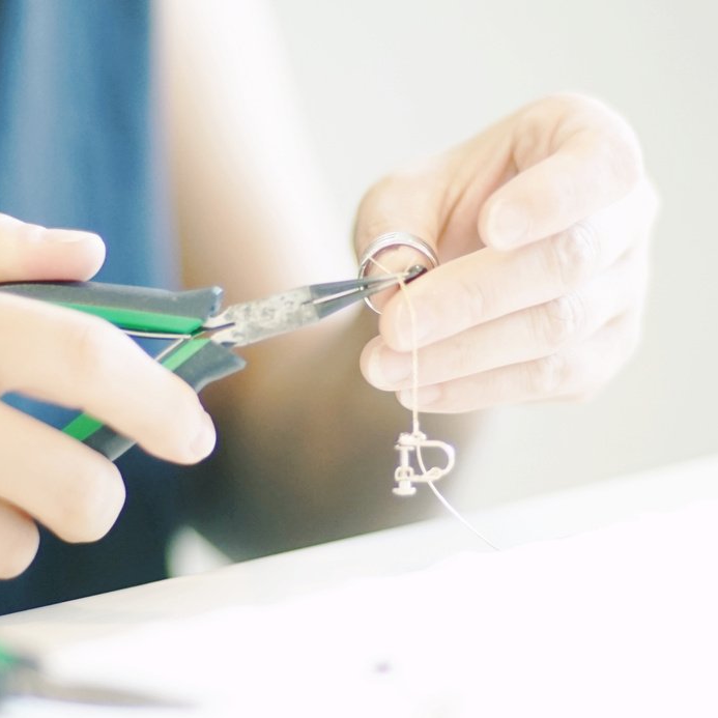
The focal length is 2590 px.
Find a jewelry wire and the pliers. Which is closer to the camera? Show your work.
Jewelry wire: pixel (413, 406), depth ≈ 72.3 cm
Pliers: pixel (194, 326), depth ≈ 64.7 cm
Comparison: 64.7 < 72.3
Answer: pliers
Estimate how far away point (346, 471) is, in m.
0.869
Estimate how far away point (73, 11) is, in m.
0.888
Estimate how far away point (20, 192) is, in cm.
85.9
